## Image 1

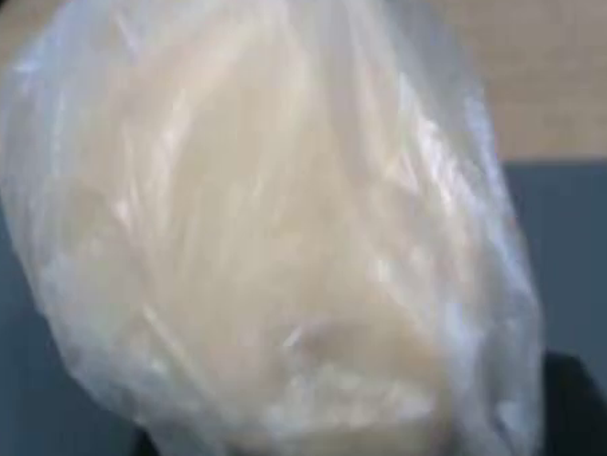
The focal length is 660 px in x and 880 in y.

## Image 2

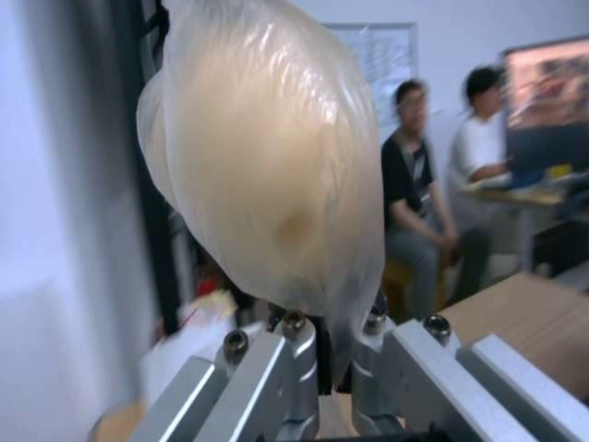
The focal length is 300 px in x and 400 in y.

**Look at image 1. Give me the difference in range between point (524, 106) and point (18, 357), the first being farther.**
~4.9 centimetres

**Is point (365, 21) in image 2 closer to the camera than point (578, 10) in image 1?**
no

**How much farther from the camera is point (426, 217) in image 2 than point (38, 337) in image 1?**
170.3 centimetres

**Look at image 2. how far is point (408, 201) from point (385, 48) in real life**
~122.2 centimetres

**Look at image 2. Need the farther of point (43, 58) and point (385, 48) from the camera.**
point (385, 48)

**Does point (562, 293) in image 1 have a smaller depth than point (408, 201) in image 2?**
yes

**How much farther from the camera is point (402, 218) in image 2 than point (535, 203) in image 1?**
158.9 centimetres

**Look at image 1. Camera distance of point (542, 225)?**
~16.5 centimetres

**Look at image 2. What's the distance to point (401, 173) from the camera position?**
~180.2 centimetres

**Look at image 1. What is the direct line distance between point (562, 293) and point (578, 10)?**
~11.3 centimetres

